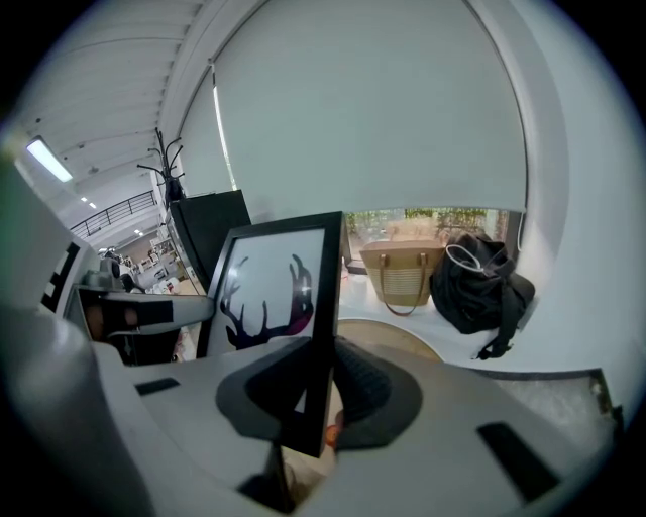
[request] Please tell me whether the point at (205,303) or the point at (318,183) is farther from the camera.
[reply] the point at (318,183)
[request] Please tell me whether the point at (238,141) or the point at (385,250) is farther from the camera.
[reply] the point at (238,141)
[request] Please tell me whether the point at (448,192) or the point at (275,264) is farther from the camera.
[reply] the point at (448,192)
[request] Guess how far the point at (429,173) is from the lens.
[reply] approximately 446 mm
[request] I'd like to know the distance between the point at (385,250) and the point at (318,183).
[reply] approximately 453 mm
